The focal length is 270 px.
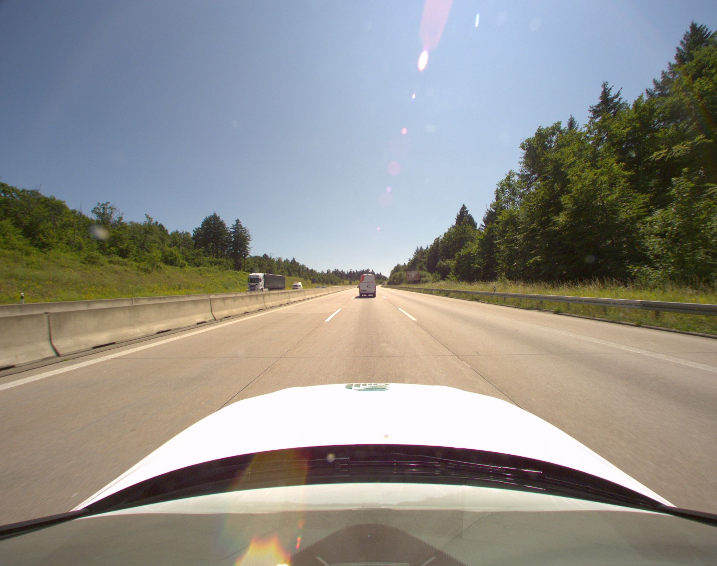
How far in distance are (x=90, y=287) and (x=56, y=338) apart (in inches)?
1430

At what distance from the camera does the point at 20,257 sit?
94.8ft

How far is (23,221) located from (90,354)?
89.7 m

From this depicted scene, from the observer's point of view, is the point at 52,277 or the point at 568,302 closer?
the point at 568,302

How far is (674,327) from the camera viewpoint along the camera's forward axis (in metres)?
7.83

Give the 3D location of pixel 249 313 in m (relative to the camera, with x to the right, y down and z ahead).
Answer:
(-6.26, 1.73, 14.75)

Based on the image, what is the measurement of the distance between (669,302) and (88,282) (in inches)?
1931

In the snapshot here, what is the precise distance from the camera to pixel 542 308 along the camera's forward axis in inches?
568

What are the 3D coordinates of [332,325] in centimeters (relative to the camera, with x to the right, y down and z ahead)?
(-115, 159, 983)

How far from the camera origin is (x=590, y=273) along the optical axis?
21.4 m

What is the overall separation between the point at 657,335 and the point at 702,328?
138 centimetres

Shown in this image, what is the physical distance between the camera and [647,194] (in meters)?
19.1

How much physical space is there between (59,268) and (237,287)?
111ft

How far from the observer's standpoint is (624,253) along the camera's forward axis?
60.4 feet

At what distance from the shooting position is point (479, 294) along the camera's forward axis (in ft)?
77.3

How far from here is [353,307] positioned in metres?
17.3

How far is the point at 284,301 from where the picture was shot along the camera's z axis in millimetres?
22248

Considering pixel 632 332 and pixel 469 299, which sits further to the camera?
pixel 469 299

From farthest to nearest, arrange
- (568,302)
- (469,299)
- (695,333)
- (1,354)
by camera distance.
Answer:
(469,299) > (568,302) > (695,333) > (1,354)

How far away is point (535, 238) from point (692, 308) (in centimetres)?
2792

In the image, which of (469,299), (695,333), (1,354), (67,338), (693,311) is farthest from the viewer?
(469,299)

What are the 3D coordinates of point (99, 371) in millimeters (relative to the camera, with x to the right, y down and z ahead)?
(-4662, 1577, 4738)
